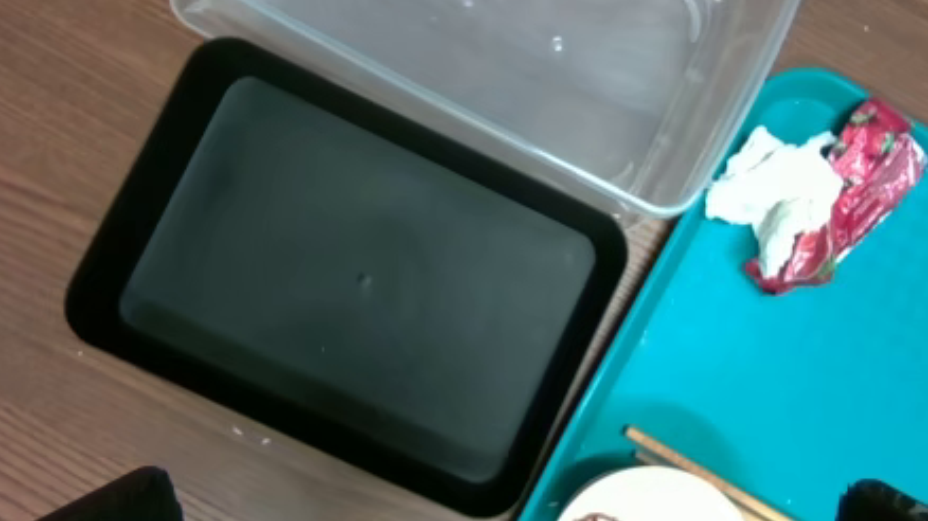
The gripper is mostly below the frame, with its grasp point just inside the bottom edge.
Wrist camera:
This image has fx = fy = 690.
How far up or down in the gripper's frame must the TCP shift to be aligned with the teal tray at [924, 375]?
down by 18.7 centimeters
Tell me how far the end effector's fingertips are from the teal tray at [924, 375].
44.0 centimeters
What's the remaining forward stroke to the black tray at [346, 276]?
29.7 centimeters
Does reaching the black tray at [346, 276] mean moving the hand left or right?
left
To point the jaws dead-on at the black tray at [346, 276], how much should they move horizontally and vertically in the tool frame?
left by 9.8 centimeters, down by 11.6 centimeters
